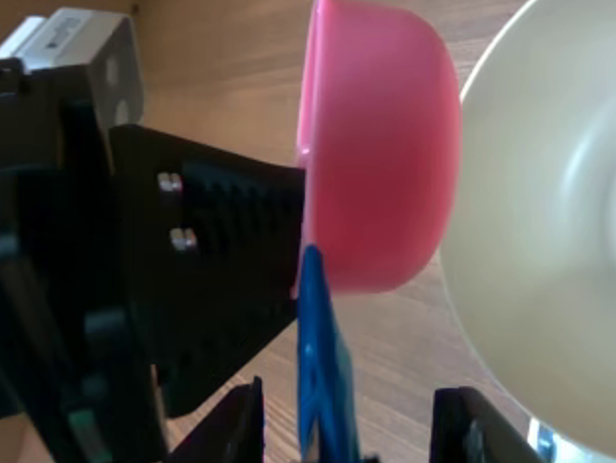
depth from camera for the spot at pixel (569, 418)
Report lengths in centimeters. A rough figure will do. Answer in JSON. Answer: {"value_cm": 20}
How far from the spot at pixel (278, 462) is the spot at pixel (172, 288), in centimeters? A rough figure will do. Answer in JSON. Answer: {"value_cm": 35}
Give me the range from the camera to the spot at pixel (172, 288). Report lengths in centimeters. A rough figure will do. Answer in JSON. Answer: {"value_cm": 14}
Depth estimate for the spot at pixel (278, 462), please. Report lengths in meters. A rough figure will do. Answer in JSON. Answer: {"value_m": 0.46}
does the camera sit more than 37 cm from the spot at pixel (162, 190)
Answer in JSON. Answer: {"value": false}
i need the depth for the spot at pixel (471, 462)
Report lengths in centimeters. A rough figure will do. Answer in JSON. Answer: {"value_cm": 8}
